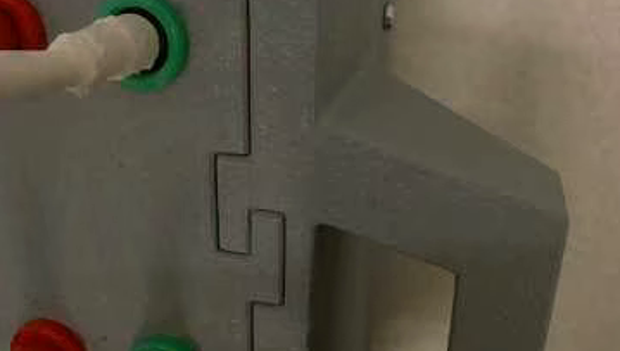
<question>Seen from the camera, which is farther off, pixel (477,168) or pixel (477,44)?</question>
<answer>pixel (477,44)</answer>
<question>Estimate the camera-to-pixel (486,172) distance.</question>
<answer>about 10.8 centimeters</answer>
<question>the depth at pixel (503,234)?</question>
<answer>about 10.5 centimeters</answer>
